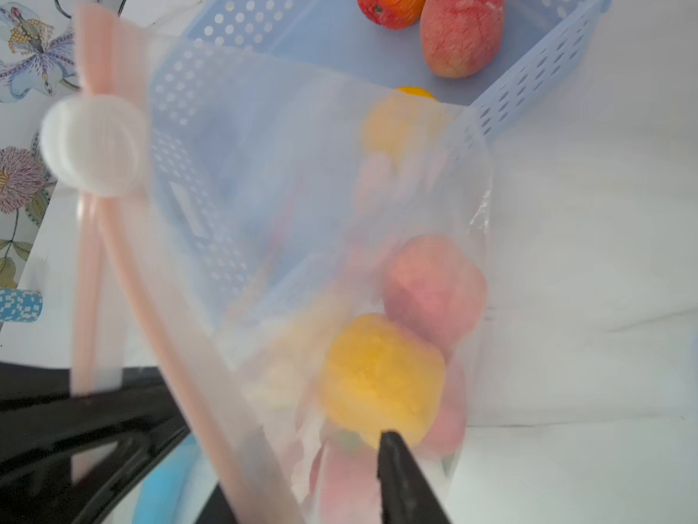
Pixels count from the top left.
Which way, right or left, should the robot turn its wrist to bring the peach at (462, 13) to the middle of the picture? Answer: right
Cropping away the half of the image without the peach, which half would be kept, left or right? Answer: right
